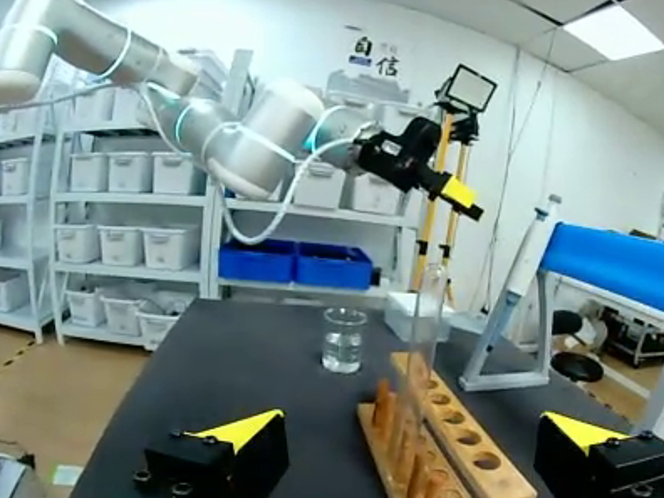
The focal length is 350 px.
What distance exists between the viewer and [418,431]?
0.837 feet

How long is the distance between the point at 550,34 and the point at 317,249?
2.434m

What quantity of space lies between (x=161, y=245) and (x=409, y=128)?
1.748m

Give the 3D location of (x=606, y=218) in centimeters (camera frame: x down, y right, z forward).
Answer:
(-38.9, 265.2, 272.3)

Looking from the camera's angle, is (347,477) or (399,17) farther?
(399,17)

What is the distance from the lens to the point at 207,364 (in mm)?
489

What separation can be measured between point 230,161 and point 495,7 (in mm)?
2541

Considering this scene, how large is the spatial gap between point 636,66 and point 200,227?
3.509 metres

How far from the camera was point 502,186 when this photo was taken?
254.7 cm

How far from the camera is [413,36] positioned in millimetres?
2328

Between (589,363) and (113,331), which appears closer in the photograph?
(589,363)

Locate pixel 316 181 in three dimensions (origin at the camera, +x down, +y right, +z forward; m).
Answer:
(-0.347, -0.090, 1.822)

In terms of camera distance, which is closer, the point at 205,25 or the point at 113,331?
the point at 113,331

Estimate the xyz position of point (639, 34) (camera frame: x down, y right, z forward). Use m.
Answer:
(-1.619, 1.921, 1.389)

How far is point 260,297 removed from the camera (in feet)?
7.541

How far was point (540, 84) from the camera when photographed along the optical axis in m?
2.452

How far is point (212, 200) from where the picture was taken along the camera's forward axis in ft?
6.064

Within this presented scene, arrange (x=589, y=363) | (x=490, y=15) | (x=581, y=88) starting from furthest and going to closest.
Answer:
(x=581, y=88)
(x=490, y=15)
(x=589, y=363)

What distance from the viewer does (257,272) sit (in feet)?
6.153

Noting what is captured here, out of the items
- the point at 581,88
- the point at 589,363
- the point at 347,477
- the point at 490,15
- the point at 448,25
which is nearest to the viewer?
the point at 347,477

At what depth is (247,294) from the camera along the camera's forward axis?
90.37 inches

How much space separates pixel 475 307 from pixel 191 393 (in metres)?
2.634

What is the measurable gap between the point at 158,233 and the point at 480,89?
1.915 meters
